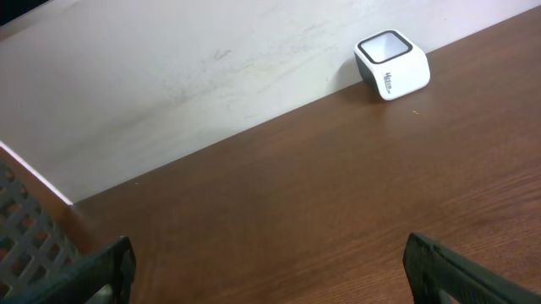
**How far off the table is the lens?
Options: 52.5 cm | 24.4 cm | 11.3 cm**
24.4 cm

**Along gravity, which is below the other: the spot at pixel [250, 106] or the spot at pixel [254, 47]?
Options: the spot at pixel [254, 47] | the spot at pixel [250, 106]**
the spot at pixel [250, 106]

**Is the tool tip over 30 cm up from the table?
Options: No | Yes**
No

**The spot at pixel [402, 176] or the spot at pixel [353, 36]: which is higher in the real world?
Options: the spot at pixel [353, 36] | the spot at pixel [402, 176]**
the spot at pixel [353, 36]

